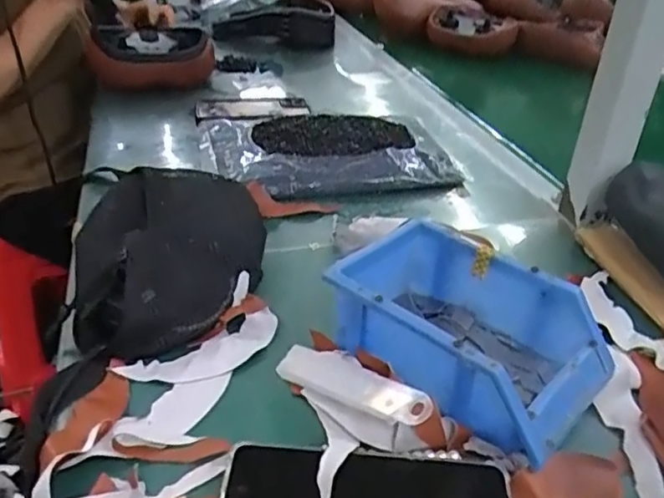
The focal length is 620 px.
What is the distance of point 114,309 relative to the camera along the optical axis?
0.462m

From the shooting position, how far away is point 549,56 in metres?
1.426

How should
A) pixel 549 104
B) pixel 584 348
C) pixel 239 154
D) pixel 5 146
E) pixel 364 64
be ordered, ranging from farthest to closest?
pixel 549 104, pixel 364 64, pixel 5 146, pixel 239 154, pixel 584 348

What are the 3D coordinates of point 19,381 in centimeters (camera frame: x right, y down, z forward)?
(-64.5, 27.4, 127.6)

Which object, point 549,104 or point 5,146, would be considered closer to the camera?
point 5,146

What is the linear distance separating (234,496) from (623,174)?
18.81 inches

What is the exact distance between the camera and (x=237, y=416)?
0.418m

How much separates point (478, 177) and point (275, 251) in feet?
1.012

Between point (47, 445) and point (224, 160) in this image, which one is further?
point (224, 160)

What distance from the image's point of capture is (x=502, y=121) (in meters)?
1.712

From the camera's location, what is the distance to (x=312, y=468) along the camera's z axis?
0.359 metres

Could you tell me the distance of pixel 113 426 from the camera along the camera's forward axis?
38.9 centimetres

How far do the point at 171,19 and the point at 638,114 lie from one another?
918mm

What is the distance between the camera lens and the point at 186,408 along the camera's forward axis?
0.417 meters

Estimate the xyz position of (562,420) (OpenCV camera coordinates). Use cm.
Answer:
(14.5, 10.8, 38.8)

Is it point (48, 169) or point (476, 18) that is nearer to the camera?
point (48, 169)

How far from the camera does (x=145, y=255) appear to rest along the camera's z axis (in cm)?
48.9

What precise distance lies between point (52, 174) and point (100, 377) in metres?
0.758

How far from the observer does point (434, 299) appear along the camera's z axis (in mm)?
527

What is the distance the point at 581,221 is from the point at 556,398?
0.321 meters

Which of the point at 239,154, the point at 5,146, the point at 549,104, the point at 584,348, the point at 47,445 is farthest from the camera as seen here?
the point at 549,104

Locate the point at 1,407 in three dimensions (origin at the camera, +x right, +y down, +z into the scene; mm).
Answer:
(-697, 334, 1302)

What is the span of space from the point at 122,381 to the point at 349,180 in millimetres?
362
